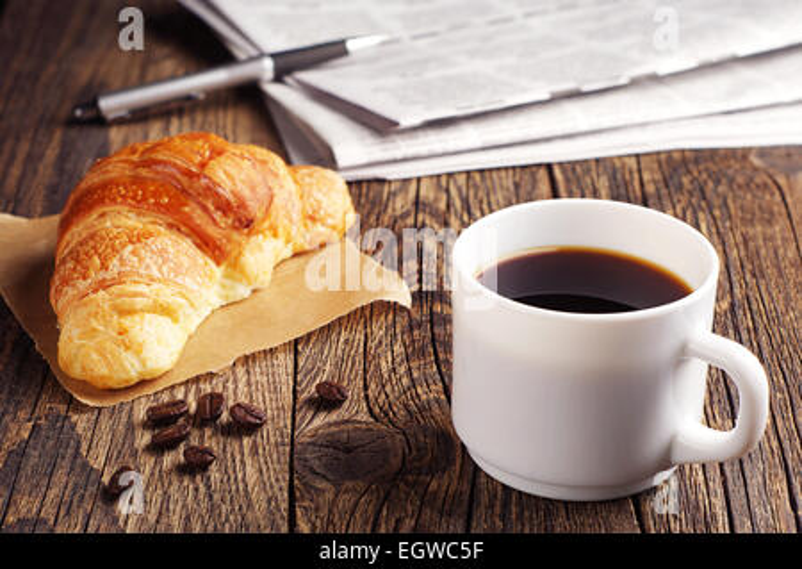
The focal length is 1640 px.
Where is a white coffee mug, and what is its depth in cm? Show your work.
Location: (594, 361)
Opposite edges: (455, 272), (740, 453)
Apparent size = √((740 - 455)² + (453 - 272)²) = 338 px
Physical size ≈ 9.8 cm
Depth = focal length · physical size / apparent size = 1640 · 9.8 / 338 = 47.6 cm
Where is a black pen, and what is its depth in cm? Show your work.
Location: (216, 79)
Opposite edges: (73, 115), (384, 36)
Apparent size = √((384 - 73)² + (115 - 36)²) = 321 px
Physical size ≈ 15.2 cm
Depth = focal length · physical size / apparent size = 1640 · 15.2 / 321 = 77.7 cm
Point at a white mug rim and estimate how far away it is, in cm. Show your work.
Location: (585, 316)
Opposite edges: (453, 252), (717, 277)
Apparent size = √((717 - 453)² + (277 - 252)²) = 265 px
Physical size ≈ 7.6 cm
Depth = focal length · physical size / apparent size = 1640 · 7.6 / 265 = 47.0 cm
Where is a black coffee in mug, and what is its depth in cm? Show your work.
Location: (583, 280)
Opposite edges: (478, 275), (690, 288)
Apparent size = √((690 - 478)² + (288 - 275)²) = 212 px
Physical size ≈ 6.5 cm
Depth = focal length · physical size / apparent size = 1640 · 6.5 / 212 = 50.3 cm
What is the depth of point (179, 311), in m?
0.572
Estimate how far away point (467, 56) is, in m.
0.783
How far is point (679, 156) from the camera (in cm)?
72.5
